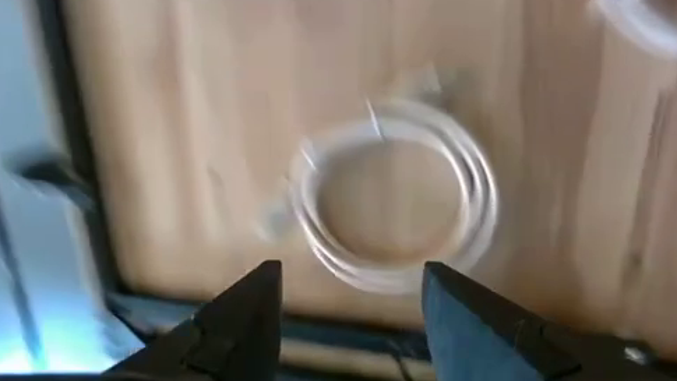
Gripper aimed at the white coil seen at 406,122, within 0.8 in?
no

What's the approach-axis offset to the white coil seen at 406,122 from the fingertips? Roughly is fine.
0.20 m

